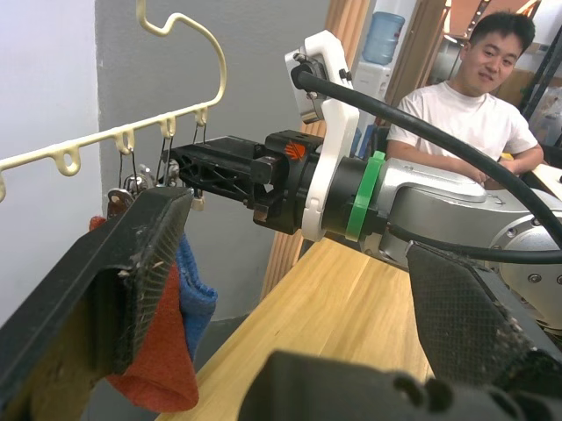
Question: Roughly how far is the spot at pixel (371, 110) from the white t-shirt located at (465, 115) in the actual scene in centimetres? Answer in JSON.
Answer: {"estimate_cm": 109.9}

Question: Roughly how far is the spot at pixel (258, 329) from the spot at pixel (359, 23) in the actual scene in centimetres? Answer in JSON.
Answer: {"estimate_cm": 44.2}

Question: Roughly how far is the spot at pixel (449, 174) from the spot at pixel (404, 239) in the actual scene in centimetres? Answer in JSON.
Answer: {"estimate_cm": 5.0}

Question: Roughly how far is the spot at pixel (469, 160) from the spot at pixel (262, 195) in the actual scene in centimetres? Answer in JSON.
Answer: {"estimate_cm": 10.1}

